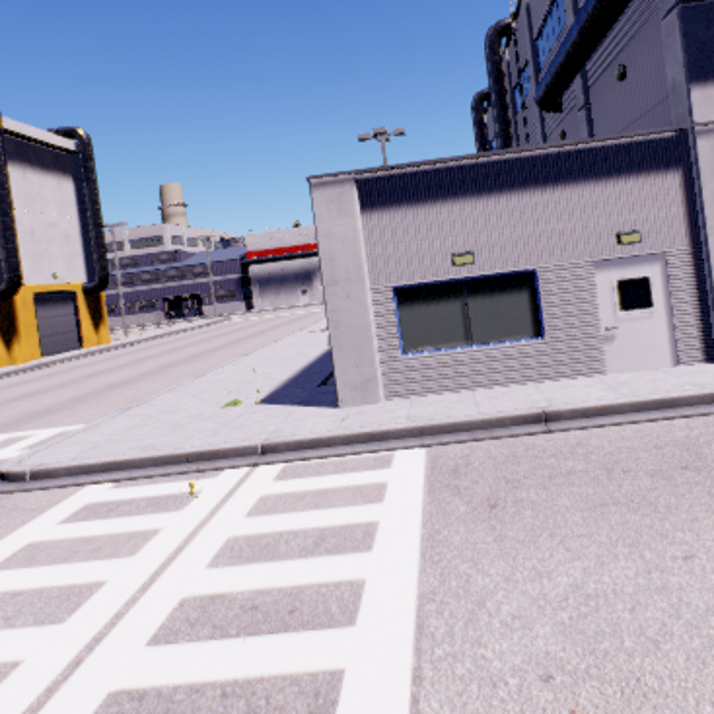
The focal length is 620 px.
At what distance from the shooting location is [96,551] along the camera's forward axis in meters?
8.41

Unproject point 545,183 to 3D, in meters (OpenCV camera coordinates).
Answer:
(4.01, -3.69, 12.48)

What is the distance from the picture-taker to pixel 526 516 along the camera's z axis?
24.0 feet

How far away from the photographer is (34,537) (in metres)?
9.28

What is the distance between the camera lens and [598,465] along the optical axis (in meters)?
8.53

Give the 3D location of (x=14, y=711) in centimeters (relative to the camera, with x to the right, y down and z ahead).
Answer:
(-259, 265, 540)

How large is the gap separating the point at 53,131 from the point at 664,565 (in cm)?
5245

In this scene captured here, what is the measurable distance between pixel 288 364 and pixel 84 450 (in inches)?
379

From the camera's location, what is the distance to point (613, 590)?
18.2 feet

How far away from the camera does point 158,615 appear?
21.3ft

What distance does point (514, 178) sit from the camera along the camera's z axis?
12.5 meters

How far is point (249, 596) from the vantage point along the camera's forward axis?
6.57m

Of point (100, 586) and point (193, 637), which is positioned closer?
point (193, 637)

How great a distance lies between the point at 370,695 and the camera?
479cm

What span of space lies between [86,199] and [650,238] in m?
45.2

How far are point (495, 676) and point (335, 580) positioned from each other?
7.19 feet

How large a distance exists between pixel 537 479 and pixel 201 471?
5808mm

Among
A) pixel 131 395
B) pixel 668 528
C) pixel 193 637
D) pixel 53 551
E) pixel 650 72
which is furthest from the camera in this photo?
pixel 131 395

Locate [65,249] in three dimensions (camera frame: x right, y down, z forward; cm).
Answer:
(-2124, -822, 4704)

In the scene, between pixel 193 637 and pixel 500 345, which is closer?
pixel 193 637

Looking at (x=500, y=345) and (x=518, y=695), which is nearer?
(x=518, y=695)

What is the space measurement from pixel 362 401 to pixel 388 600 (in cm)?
754

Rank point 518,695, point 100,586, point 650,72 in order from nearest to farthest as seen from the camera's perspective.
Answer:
1. point 518,695
2. point 100,586
3. point 650,72
